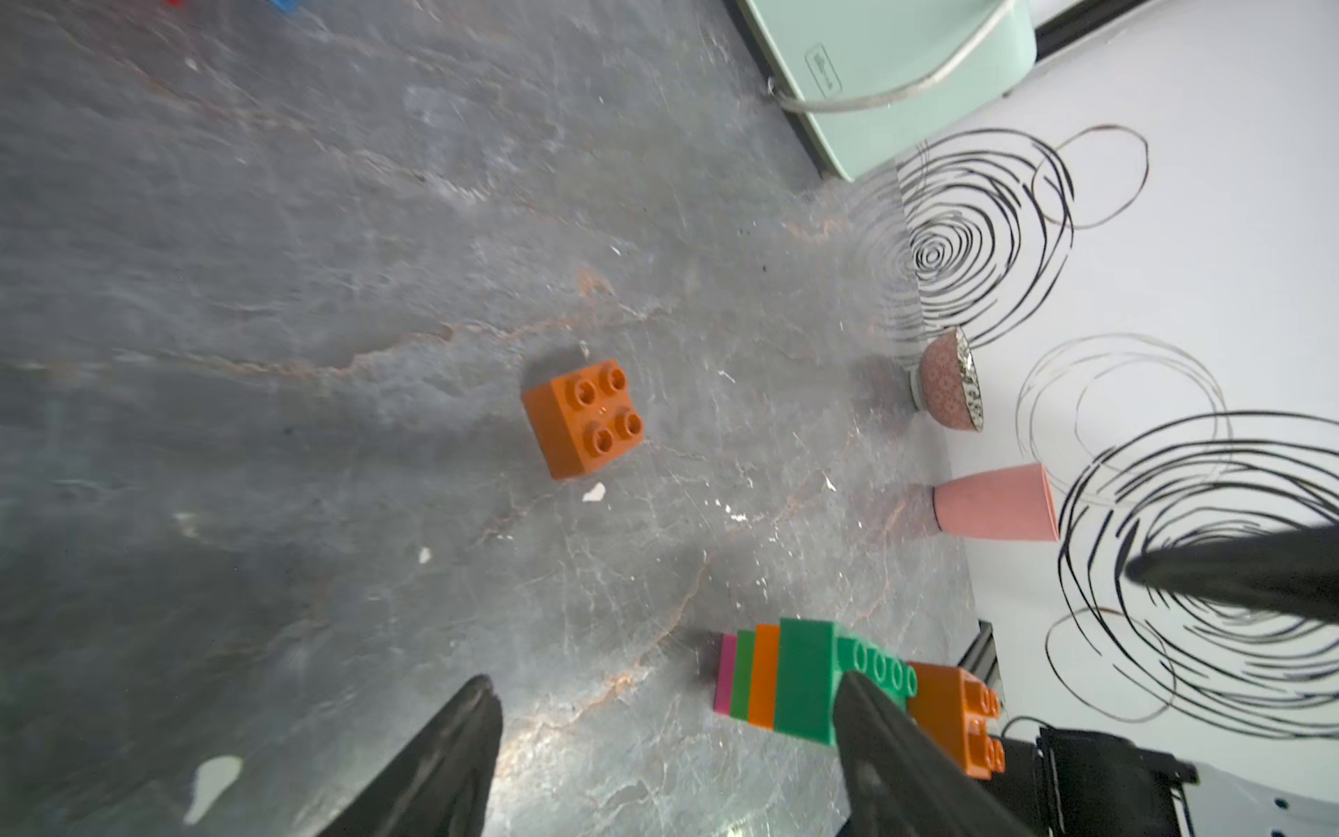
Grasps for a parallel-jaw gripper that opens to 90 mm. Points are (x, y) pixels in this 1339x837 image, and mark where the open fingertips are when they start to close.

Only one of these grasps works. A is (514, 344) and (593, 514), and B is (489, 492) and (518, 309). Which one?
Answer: A

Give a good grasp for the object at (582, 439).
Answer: [[574, 514], [578, 338]]

